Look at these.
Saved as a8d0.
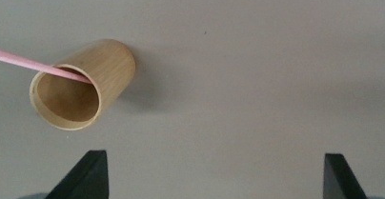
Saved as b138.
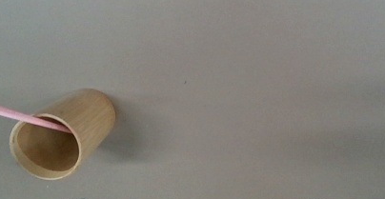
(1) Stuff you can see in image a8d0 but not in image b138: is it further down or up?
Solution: down
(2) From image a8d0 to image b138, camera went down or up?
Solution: up
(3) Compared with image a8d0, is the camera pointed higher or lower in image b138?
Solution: higher
